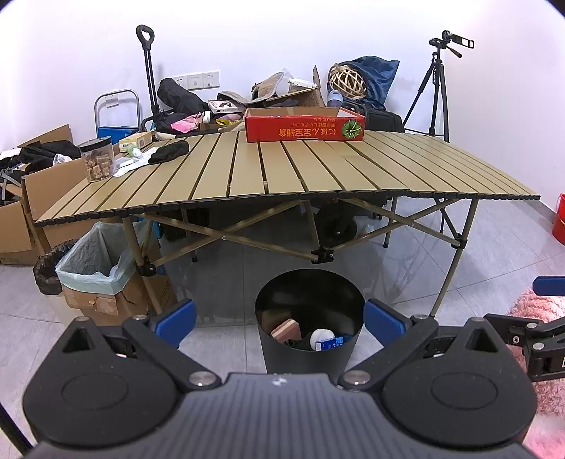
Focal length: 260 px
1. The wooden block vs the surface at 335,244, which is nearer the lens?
the wooden block
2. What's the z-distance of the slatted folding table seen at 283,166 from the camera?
About 501 millimeters.
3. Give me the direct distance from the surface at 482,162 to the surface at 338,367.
~741 millimeters
